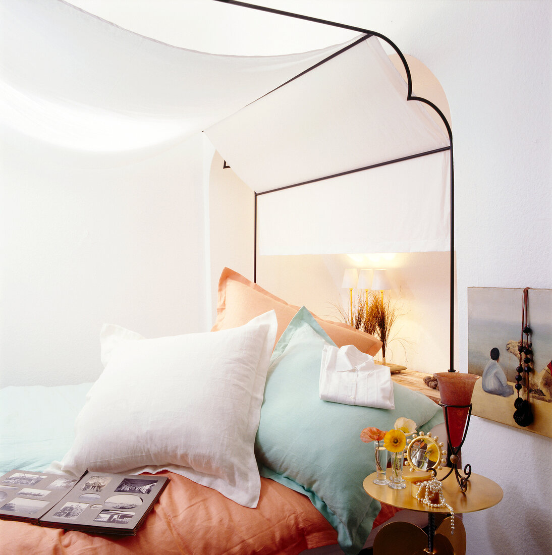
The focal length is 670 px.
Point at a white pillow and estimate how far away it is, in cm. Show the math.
Location: (178, 406)
Opposite edges: (59, 463), (263, 383)
Span in the image = sqrt((263 - 59)^2 + (463 - 383)^2) = 219 px
Actual span: about 63.4 cm
Distance = focal length * actual span / span in the image = 670 * 63.4 / 219 = 194.0 cm
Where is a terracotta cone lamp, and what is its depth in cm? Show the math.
Location: (456, 414)
Opposite edges: (454, 372), (462, 490)
Span in the image = sqrt((462 - 454)^2 + (490 - 372)^2) = 118 px
Actual span: about 32.8 cm
Distance = focal length * actual span / span in the image = 670 * 32.8 / 118 = 186.2 cm
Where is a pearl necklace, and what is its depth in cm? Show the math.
Location: (430, 493)
Opposite edges: (423, 482), (453, 534)
Span in the image = sqrt((453 - 423)^2 + (534 - 482)^2) = 60 px
Actual span: about 16.2 cm
Distance = focal length * actual span / span in the image = 670 * 16.2 / 60 = 180.9 cm
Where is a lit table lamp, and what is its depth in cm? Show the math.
Location: (350, 285)
Opposite edges: (350, 268), (351, 325)
Span in the image = sqrt((351 - 350)^2 + (325 - 268)^2) = 57 px
Actual span: about 30.9 cm
Distance = focal length * actual span / span in the image = 670 * 30.9 / 57 = 363.2 cm
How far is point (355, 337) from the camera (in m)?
2.508
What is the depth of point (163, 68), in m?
2.104
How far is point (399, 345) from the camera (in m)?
3.512
